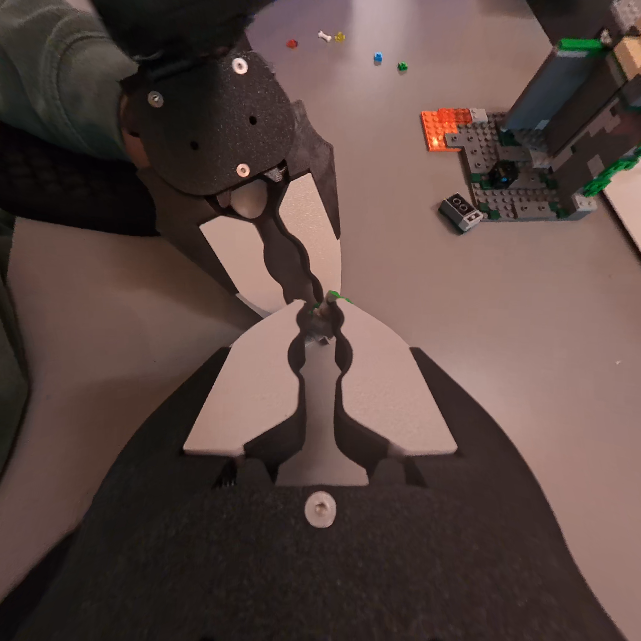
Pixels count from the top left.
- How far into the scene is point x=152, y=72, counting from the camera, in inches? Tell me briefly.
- The depth at point x=152, y=72 is 4.4 inches.
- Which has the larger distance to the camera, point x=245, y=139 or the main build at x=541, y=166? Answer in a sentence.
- Comparing point x=245, y=139 with the main build at x=541, y=166, the object at greater depth is the main build at x=541, y=166.
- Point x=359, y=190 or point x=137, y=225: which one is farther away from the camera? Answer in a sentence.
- Comparing point x=359, y=190 with point x=137, y=225, the object at greater depth is point x=359, y=190.
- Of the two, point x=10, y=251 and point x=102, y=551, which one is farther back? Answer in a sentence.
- In this photo, of point x=10, y=251 and point x=102, y=551, the more distant one is point x=10, y=251.
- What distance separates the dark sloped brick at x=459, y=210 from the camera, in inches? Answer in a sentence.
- The depth at the dark sloped brick at x=459, y=210 is 9.0 inches.
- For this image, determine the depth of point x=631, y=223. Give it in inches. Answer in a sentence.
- Relative to the camera, point x=631, y=223 sits at a depth of 9.6 inches.
